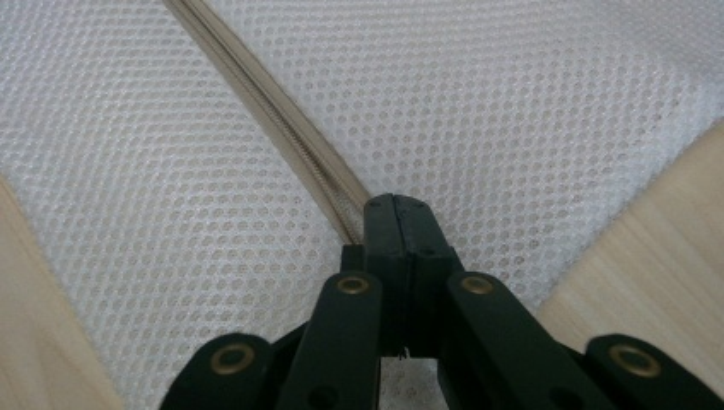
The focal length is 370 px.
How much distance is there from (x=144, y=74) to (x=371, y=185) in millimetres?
93

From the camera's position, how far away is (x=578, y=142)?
0.12m

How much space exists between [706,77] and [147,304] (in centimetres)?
19.0

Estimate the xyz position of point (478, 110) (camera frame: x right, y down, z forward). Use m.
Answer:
(0.039, -0.031, 0.122)

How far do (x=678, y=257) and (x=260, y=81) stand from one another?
143 millimetres

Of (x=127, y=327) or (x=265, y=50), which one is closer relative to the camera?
(x=127, y=327)

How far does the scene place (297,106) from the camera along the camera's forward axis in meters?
0.12

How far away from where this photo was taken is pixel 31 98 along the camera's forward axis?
0.13 m

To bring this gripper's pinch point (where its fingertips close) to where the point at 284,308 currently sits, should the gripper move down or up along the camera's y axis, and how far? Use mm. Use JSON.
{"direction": "down", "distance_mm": 20}

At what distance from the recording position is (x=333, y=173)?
11.3 centimetres

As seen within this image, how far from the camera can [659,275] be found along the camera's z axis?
10.8 cm

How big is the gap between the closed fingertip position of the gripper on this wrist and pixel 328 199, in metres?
0.02

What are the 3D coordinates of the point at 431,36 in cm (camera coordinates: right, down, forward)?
(2.4, -5.9, 12.9)

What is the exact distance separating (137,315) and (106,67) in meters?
0.09

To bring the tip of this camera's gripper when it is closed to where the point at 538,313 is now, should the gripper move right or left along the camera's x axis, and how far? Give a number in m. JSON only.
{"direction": "right", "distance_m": 0.043}

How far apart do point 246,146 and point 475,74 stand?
80 mm

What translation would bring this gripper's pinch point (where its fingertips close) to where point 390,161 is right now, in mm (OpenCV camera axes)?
(0, -20, 6)

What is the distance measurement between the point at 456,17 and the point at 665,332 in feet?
0.39

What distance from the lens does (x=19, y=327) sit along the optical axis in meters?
0.11

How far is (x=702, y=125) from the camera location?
0.12 meters

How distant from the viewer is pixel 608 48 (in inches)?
4.95

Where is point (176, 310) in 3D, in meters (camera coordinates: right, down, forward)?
(-0.050, 0.028, 0.099)

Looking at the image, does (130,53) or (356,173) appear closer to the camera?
(356,173)

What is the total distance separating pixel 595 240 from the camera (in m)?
0.11

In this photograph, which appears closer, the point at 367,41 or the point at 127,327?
the point at 127,327
